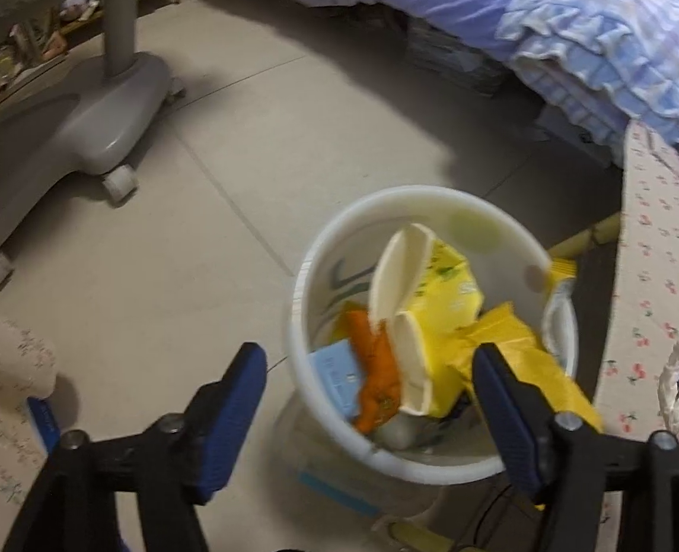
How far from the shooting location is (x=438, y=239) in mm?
245

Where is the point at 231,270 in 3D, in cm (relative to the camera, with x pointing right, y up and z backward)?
(-16.4, 0.8, -53.9)

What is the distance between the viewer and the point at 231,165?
2.076ft

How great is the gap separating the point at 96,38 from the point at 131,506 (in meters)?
1.414

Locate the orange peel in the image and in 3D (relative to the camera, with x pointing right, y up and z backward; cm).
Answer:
(378, 377), at (2.1, -5.7, -20.0)

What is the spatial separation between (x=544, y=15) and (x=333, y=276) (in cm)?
45.5

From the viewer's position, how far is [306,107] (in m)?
0.723

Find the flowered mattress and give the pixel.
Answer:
(674, 300)

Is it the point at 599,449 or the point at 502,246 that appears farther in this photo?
the point at 502,246

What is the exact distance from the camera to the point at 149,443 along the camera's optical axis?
68 millimetres

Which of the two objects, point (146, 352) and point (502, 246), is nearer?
point (502, 246)

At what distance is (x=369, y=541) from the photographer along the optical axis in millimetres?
378

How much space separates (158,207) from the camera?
0.579 metres

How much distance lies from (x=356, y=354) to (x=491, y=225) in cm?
13.0

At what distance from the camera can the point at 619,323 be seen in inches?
7.81

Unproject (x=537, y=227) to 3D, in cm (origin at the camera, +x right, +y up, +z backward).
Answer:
(38.2, 9.1, -62.9)

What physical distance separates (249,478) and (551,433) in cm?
44.0

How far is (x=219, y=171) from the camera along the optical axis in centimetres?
62.3

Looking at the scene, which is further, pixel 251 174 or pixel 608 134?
pixel 251 174

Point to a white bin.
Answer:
[324,264]
